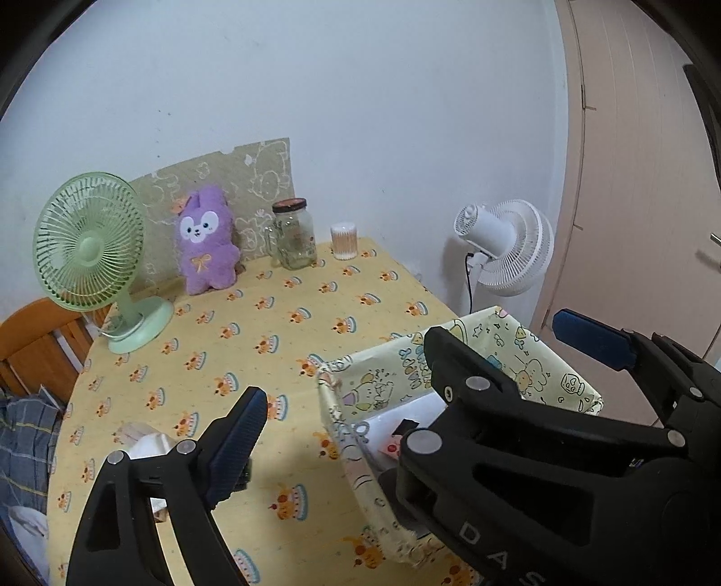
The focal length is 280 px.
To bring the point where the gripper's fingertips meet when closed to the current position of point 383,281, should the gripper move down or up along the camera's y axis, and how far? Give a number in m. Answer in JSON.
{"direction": "up", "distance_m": 0.097}

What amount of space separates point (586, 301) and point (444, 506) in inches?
49.13

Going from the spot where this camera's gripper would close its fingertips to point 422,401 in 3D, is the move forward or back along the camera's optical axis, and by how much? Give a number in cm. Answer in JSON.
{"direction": "forward", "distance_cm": 14.8}

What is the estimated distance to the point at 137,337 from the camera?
0.390 meters

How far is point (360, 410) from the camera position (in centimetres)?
25.3

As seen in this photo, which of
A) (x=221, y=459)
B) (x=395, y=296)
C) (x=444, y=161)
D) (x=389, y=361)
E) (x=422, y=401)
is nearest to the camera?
(x=221, y=459)

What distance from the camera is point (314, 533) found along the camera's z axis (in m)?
0.182

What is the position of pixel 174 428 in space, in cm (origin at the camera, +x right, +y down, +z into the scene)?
(-23.3, 14.0, 26.3)

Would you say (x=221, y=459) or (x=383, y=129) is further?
(x=383, y=129)

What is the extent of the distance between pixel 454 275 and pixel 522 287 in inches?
12.09

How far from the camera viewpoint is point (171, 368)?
0.348 m

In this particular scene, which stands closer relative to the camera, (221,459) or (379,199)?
(221,459)

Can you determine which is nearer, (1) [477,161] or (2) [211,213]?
(2) [211,213]

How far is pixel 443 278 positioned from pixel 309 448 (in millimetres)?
780

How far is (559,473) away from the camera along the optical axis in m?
0.037

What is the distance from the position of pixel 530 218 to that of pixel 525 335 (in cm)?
55.3

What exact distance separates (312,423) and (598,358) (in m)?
0.267

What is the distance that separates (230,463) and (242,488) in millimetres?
198

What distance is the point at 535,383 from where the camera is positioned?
0.224m

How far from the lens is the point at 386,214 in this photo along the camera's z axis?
0.713m

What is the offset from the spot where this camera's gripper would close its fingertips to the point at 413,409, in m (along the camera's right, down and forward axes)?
(0.052, 0.062, 0.142)

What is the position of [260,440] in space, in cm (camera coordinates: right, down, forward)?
(-11.1, 13.4, 26.1)

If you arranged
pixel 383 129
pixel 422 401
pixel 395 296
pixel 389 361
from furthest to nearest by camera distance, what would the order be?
pixel 383 129, pixel 395 296, pixel 422 401, pixel 389 361

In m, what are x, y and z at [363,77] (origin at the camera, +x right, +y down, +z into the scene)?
(-0.001, -0.564, 0.479)

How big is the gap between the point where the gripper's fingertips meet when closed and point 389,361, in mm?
105

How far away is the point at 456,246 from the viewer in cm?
86.0

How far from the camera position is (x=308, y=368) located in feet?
1.139
